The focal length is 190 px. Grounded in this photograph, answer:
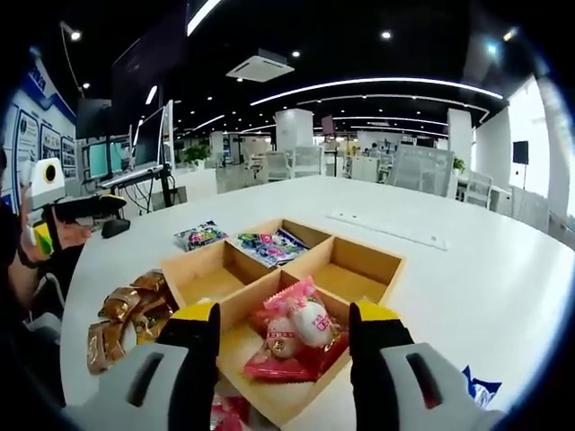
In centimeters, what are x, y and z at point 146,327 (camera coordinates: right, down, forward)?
(-13.5, 10.6, 12.4)

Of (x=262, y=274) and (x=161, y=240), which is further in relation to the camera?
(x=161, y=240)

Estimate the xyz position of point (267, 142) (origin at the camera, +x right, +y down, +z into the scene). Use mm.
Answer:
(-520, -2232, 5178)

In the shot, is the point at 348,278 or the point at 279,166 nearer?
the point at 348,278

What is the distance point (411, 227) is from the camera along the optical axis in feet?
1.200

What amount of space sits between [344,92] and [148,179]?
526.3 centimetres

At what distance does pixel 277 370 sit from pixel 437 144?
625.7cm

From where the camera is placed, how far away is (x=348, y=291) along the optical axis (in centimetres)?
19.7

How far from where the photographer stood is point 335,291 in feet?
0.654

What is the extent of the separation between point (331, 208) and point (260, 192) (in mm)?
314

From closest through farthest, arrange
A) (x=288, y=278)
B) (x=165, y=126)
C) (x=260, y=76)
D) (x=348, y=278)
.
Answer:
1. (x=288, y=278)
2. (x=348, y=278)
3. (x=165, y=126)
4. (x=260, y=76)

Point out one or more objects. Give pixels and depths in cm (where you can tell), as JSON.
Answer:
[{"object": "white table", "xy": [485, 278]}, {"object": "long white strip", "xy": [388, 230], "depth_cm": 36.0}]

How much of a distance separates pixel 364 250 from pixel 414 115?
648.8cm

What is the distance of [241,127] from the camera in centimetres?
505.2

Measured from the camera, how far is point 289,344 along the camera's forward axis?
11.2cm

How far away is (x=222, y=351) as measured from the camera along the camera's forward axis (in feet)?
0.410

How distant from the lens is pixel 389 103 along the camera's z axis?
4.238 meters

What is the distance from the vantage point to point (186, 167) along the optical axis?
1.923 m
